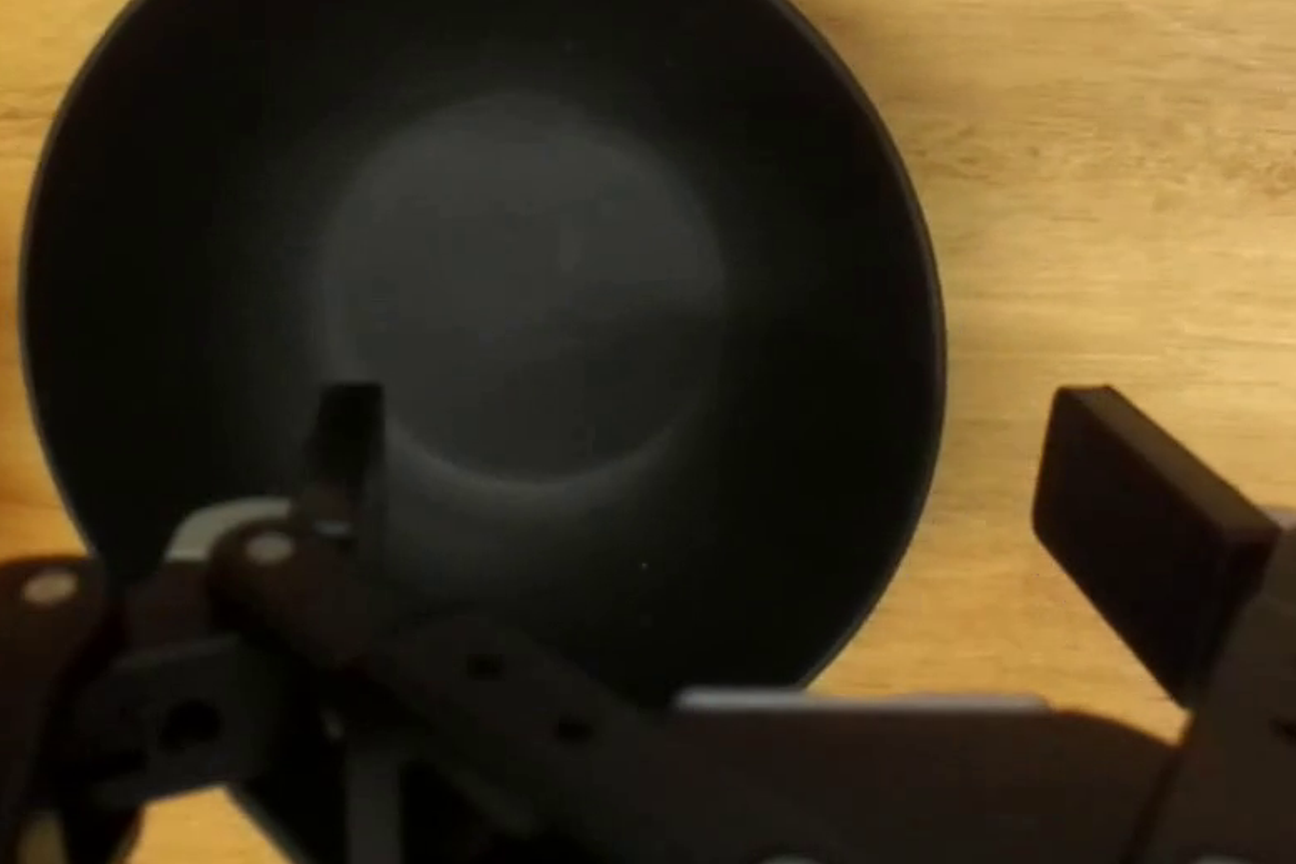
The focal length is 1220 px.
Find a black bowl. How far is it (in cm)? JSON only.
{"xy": [474, 162], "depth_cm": 27.7}
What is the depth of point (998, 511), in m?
0.27
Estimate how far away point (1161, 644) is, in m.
0.13
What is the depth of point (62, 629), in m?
0.10
